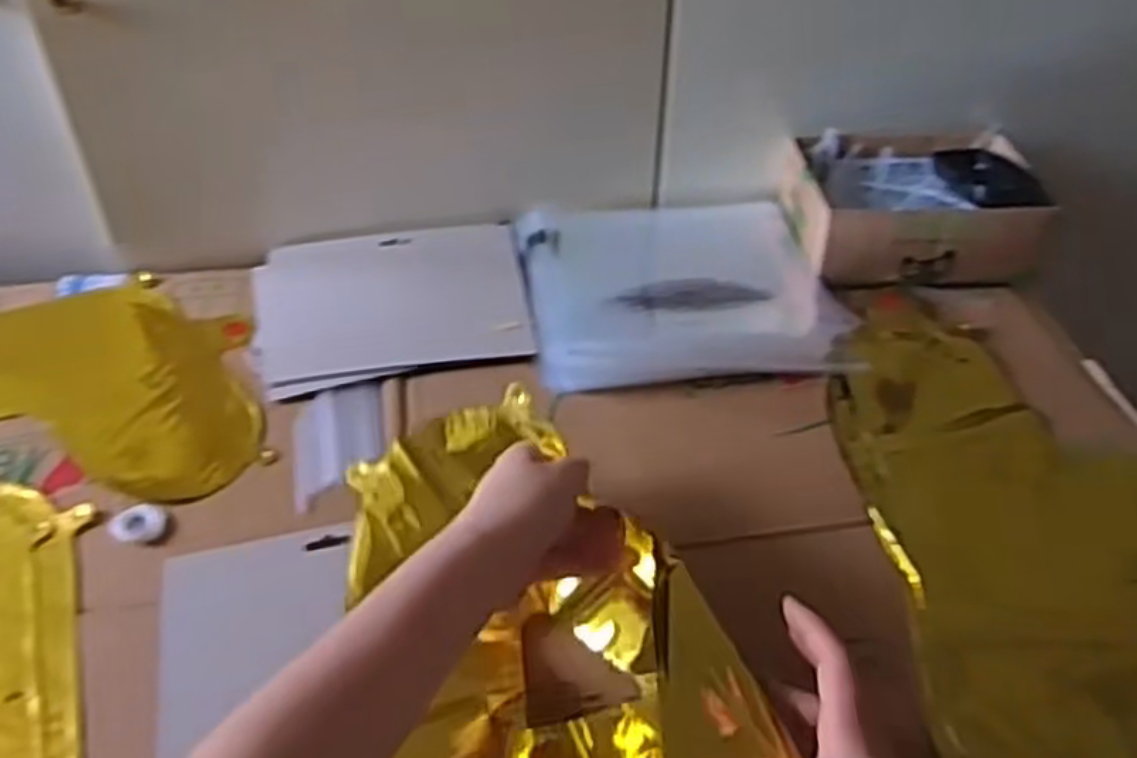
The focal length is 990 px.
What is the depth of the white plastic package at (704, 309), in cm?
78.6
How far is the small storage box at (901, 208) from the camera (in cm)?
82.1
